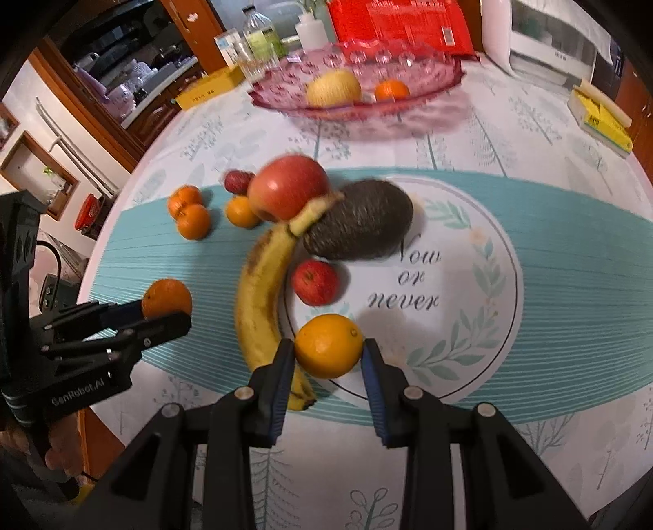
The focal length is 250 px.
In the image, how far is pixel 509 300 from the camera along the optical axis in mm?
157

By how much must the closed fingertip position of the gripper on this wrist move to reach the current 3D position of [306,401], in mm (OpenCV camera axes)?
(-14, 37, 10)

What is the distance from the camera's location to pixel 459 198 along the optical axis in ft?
0.649

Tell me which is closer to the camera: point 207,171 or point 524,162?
point 524,162

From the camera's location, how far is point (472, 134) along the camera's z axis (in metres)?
0.224

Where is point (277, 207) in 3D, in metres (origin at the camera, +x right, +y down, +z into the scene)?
(-0.037, -0.055, 0.178)

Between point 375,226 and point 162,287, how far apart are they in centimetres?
15.1

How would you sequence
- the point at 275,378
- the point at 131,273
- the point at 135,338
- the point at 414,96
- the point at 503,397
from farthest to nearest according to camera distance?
the point at 131,273 → the point at 414,96 → the point at 503,397 → the point at 135,338 → the point at 275,378

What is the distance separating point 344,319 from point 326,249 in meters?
0.072

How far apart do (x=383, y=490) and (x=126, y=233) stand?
1.572 feet

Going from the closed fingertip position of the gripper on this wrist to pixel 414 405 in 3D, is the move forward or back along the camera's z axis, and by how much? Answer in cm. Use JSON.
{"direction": "back", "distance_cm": 6.1}

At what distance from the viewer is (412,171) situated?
0.220 m

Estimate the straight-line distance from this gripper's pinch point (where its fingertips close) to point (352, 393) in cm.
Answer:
5.7

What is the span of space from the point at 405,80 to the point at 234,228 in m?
0.322

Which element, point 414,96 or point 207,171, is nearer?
point 414,96

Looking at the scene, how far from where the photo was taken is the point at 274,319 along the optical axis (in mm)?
177

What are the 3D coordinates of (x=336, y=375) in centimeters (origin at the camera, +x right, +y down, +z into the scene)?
(0.4, 4.5, 11.1)

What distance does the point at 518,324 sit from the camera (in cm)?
14.8

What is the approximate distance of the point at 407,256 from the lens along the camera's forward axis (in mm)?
190

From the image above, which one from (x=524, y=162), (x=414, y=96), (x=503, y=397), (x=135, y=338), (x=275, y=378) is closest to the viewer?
(x=275, y=378)

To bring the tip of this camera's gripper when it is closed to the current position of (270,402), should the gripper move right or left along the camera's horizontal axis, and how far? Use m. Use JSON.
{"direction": "left", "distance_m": 0.019}

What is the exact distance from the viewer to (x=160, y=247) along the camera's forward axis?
0.270 metres

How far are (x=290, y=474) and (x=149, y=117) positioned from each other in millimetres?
1668

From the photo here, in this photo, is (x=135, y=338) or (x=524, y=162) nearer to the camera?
(x=135, y=338)

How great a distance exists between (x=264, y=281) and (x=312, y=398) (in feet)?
0.285

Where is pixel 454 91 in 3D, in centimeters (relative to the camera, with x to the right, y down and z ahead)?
(19.7, -29.3, 26.5)

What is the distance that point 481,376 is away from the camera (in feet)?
0.471
